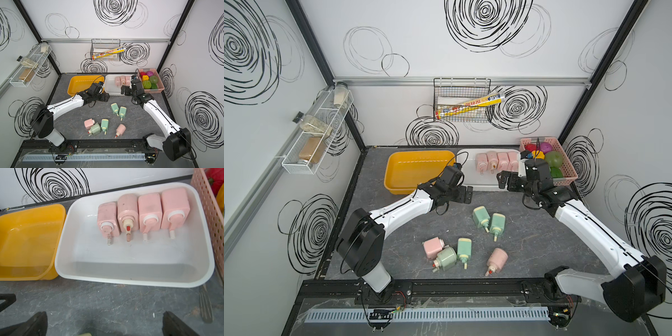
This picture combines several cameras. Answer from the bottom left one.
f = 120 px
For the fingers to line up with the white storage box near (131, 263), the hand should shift 7.3 cm to the right.
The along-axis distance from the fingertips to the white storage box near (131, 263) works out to 22.0 cm.
